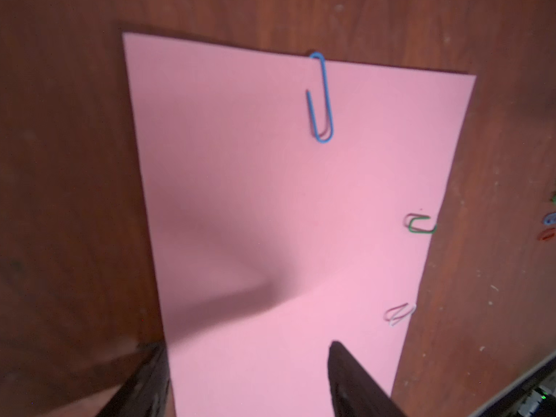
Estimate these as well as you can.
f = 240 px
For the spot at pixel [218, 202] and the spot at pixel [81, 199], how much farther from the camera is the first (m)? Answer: 0.020
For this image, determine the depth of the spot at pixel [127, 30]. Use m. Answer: 0.060
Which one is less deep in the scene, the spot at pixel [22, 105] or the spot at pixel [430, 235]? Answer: spot at pixel [22, 105]
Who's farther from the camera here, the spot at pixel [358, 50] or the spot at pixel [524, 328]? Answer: spot at pixel [524, 328]
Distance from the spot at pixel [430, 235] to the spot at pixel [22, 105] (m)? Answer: 0.185
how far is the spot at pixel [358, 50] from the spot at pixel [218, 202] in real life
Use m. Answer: 0.074
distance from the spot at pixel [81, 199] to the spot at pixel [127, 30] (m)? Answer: 0.045
